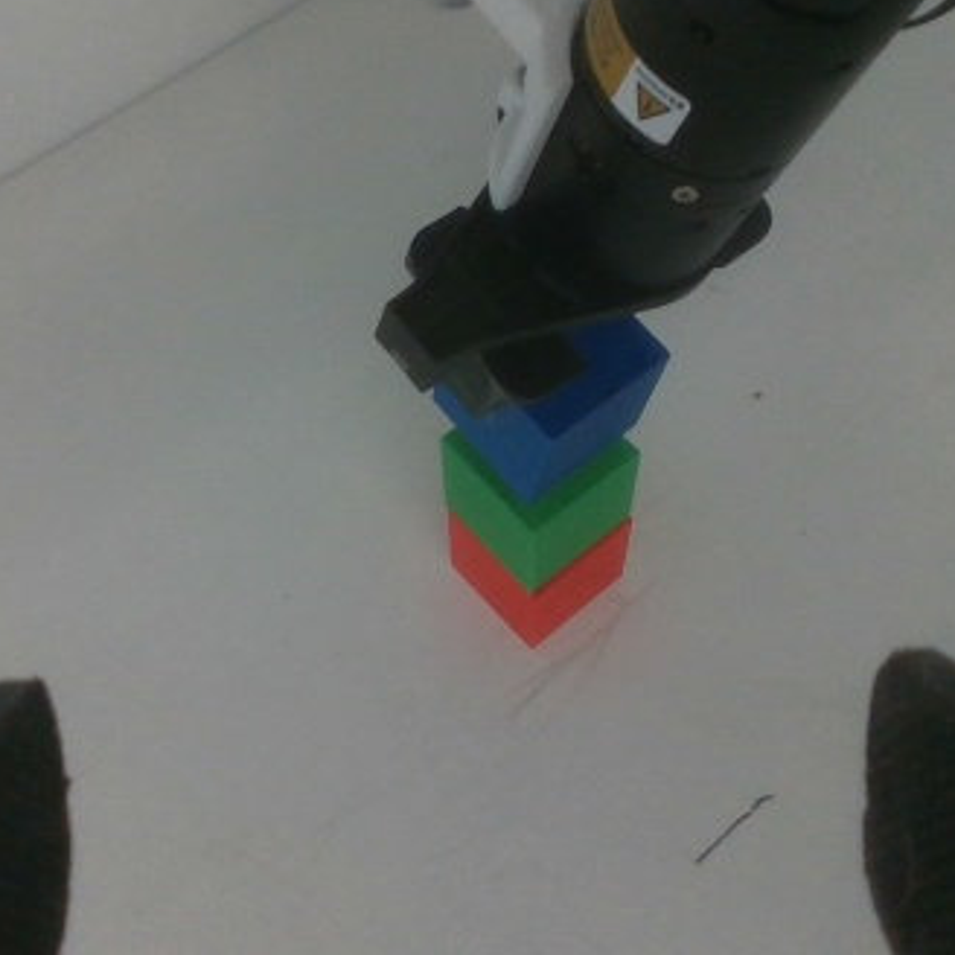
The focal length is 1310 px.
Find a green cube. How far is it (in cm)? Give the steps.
Pixel: (540, 534)
Endpoints: (453, 509), (627, 515)
Apparent span = sqrt((627 - 453)^2 + (515 - 509)^2) = 174 px
Physical span: about 6.3 cm
Distance from the camera = focal length * physical span / apparent span = 1310 * 6.3 / 174 = 47.4 cm
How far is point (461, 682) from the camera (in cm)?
52.3
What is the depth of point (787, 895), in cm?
47.0
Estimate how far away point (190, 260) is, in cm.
65.9
